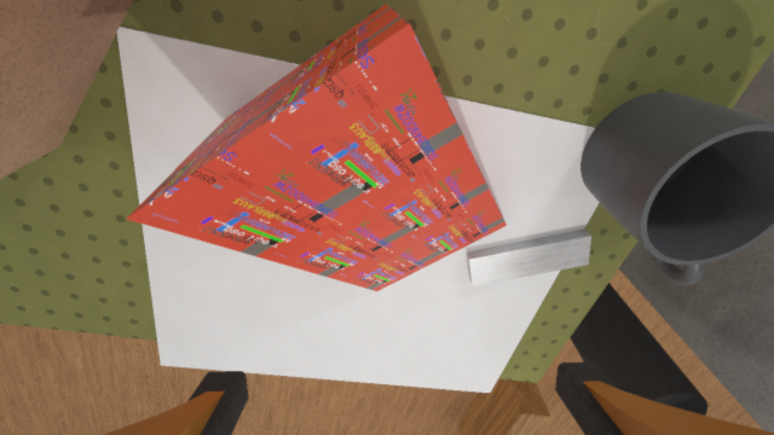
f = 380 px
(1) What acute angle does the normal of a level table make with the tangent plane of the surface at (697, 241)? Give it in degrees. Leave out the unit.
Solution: 0
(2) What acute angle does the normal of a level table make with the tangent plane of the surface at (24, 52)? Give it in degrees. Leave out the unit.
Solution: 0
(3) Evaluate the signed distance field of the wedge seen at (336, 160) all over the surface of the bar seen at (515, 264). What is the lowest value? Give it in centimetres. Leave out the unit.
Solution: 0.5
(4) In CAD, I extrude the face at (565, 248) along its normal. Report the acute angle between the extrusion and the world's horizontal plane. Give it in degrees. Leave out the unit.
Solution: 89
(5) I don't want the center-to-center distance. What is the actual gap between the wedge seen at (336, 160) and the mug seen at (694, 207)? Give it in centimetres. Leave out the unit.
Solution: 6.2
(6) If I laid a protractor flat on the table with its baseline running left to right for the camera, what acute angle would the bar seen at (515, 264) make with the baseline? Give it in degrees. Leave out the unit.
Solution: 11
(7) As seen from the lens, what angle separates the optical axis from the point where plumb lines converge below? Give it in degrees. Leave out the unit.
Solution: 32
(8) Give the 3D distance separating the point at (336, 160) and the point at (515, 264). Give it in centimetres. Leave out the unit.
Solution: 20.4
